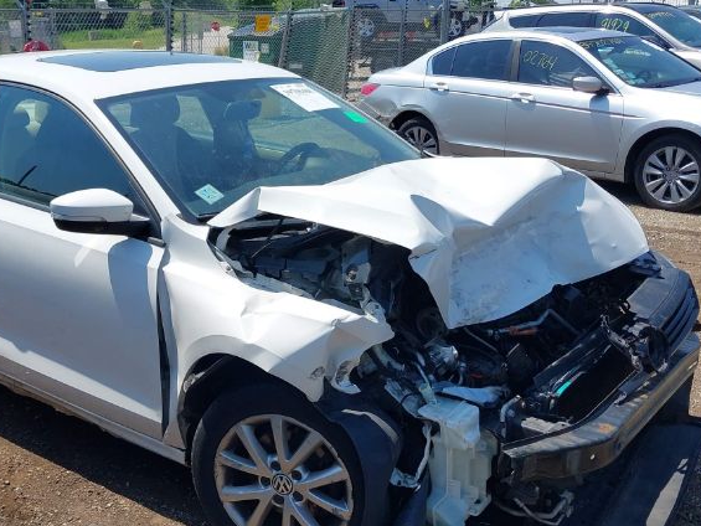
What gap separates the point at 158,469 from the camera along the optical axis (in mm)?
4052

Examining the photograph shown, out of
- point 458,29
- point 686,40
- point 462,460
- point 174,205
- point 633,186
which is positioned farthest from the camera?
point 458,29

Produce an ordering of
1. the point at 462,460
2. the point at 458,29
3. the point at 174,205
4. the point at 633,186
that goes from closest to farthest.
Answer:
the point at 462,460 < the point at 174,205 < the point at 633,186 < the point at 458,29

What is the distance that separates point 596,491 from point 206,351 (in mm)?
1571

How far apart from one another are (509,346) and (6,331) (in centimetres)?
217

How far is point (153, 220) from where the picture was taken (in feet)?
11.4

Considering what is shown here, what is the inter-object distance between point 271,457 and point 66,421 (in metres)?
1.73

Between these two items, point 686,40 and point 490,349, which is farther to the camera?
point 686,40

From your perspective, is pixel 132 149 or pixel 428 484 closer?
pixel 428 484

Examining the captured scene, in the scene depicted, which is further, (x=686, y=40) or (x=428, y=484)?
(x=686, y=40)

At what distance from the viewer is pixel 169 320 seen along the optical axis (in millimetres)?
3361

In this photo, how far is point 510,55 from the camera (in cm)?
976

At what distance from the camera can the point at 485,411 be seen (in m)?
3.05

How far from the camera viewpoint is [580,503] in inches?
136

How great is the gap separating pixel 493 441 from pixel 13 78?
273cm

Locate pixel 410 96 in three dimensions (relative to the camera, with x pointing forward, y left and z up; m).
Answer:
(10.31, -0.65, 1.85)

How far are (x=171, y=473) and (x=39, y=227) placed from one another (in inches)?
48.1

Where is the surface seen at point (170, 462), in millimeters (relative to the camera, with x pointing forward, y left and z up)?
(4122, 818, -907)

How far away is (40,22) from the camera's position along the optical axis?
14748mm

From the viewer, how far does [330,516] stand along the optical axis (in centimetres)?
317

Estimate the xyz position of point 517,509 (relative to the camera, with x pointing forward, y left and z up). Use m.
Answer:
(3.14, -0.57, -0.84)

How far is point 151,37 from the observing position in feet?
58.1

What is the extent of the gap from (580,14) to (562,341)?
10.0m
